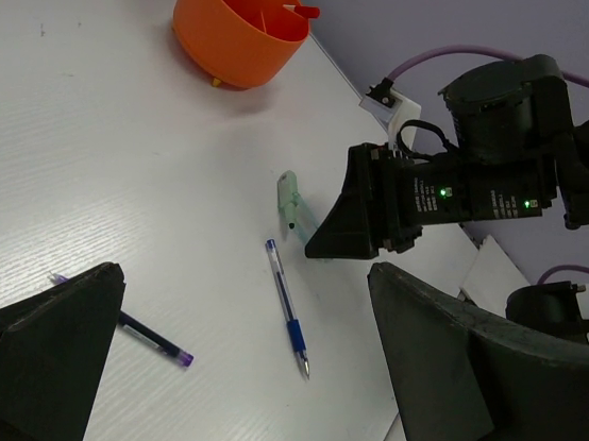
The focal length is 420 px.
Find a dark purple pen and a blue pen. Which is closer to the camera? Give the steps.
Dark purple pen: pixel (132, 328), depth ≈ 30.4 cm
Blue pen: pixel (287, 306), depth ≈ 39.5 cm
Comparison: 30.4 < 39.5
Closer to the camera: dark purple pen
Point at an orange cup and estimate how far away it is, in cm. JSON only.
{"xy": [237, 28], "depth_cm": 43.1}
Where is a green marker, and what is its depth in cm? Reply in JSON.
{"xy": [287, 199], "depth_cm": 45.2}
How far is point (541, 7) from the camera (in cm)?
56.9
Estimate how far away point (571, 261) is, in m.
0.666
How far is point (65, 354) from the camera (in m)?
0.107
